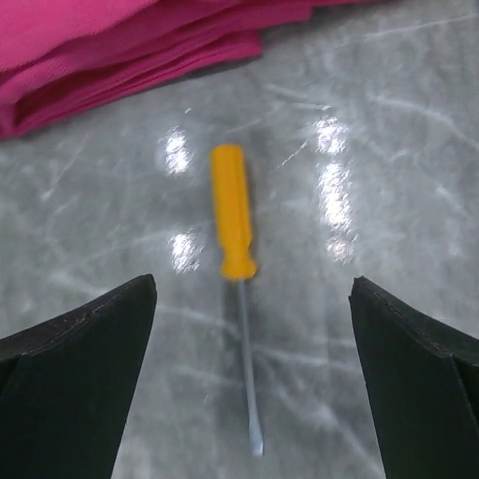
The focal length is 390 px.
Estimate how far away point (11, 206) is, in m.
0.225
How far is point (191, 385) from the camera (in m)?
0.208
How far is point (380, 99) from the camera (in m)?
0.210
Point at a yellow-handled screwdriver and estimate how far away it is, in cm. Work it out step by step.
Position in the image: (231, 197)
Edges: (225, 144), (258, 455)
Size in the image = √((258 − 225)² + (455 − 144)²) = 313 px
Physical size ≈ 16.1 cm
Distance = focal length × physical size ÷ size in the image = 390 × 16.1 ÷ 313 = 20.1 cm
